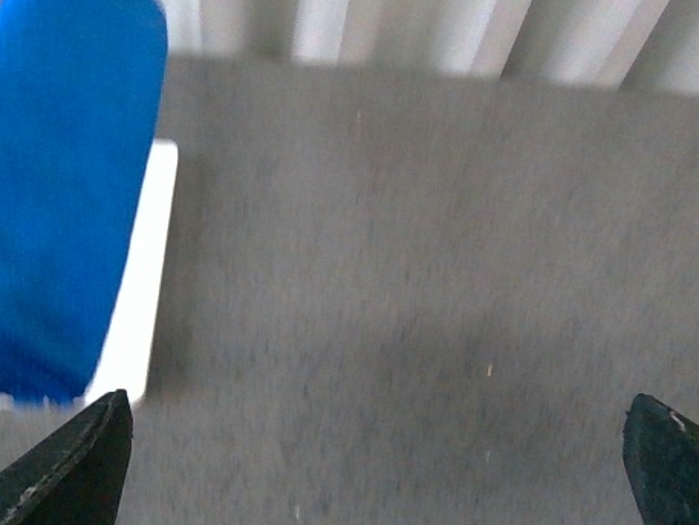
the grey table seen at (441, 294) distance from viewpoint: 0.460 meters.
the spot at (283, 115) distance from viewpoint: 0.578 meters.
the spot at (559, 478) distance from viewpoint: 0.377 meters.
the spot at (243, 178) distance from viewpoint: 0.506 meters.
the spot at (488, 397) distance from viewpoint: 0.406 meters.
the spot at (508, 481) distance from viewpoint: 0.368 meters.
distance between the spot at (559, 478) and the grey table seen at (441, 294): 0.150 meters.
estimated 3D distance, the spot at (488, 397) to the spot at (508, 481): 0.058 meters.
